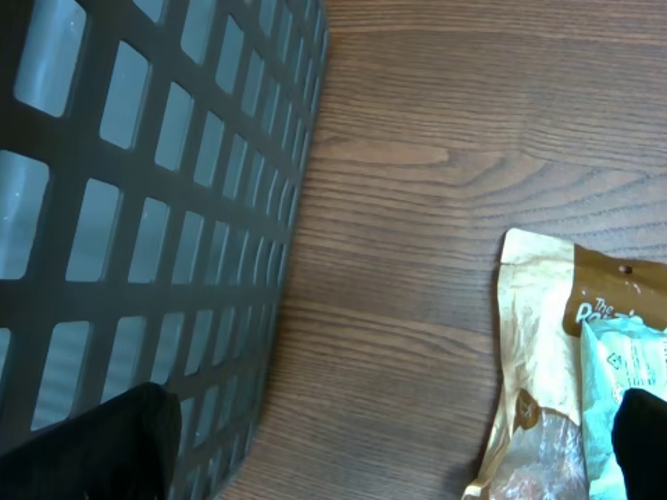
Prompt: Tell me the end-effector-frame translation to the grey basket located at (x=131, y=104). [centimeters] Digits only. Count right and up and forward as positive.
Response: [-6.8, 5.5, 5.5]

